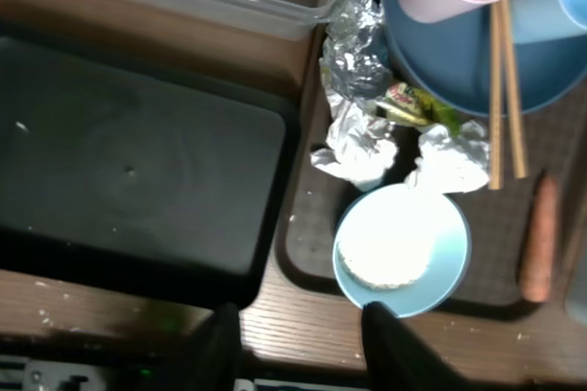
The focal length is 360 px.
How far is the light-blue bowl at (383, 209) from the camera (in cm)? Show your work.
Physical size ≈ 11.7 cm
Opposite edges: (337, 234), (465, 266)
Apparent size = √((465 - 337)² + (266 - 234)²) = 132 px
Depth = focal length × physical size / apparent size = 360 × 11.7 / 132 = 31.9 cm
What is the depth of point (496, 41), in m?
0.288
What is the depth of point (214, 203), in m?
0.324
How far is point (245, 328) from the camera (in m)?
0.350
